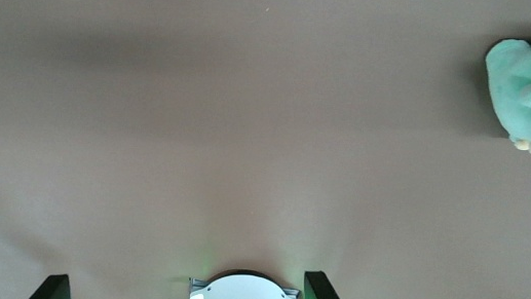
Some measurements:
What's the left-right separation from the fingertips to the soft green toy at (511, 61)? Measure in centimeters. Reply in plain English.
Seen from the wrist camera, the soft green toy at (511, 61) is offset from the fingertips by 30.9 centimeters to the right.
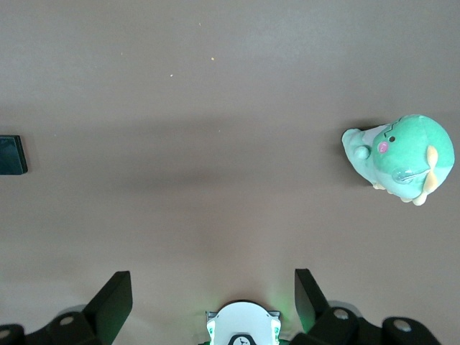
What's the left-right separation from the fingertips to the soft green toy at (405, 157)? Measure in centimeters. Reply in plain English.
Seen from the wrist camera, the soft green toy at (405, 157) is offset from the fingertips by 25.6 centimeters to the right.
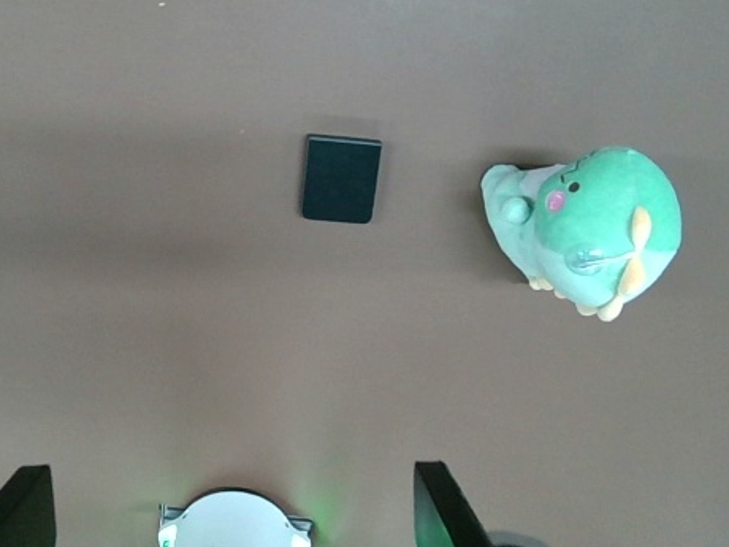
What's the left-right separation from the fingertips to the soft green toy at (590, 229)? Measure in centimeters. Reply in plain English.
Seen from the wrist camera, the soft green toy at (590, 229) is offset from the fingertips by 24.7 centimeters to the right.
